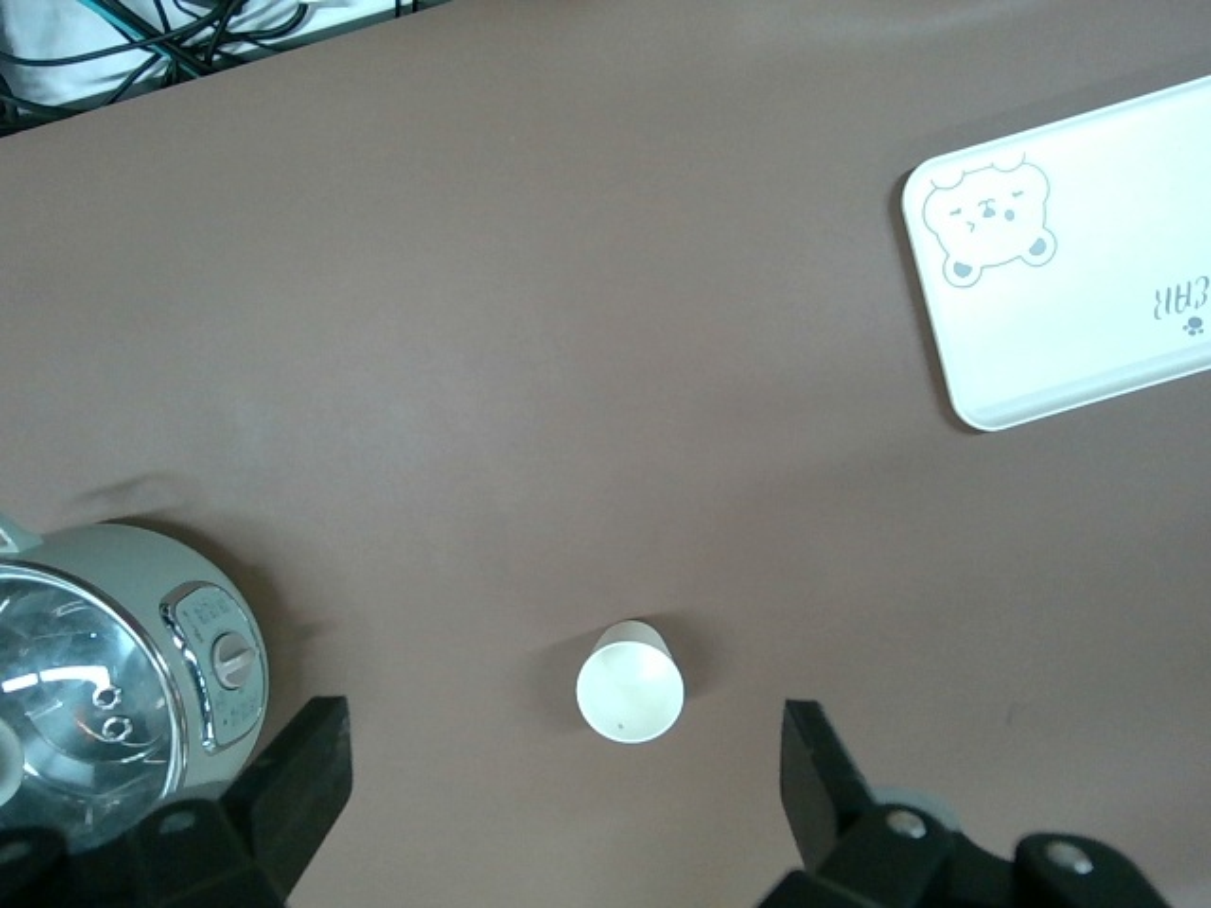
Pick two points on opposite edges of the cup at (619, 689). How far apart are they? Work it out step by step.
Physical span ≈ 7.8 cm
Opposite edges: (579, 709), (674, 662)
Apparent span = √((674 − 579)² + (709 − 662)²) = 106 px
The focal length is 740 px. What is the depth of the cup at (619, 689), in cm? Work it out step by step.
Distance = focal length × physical span / apparent span = 740 × 7.8 / 106 = 54.5 cm
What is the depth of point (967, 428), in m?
0.596
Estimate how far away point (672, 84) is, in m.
0.575
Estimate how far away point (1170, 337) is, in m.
0.587
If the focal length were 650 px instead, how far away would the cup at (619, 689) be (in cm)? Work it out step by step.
Distance = focal length × physical span / apparent span = 650 × 7.8 / 106 = 47.8 cm
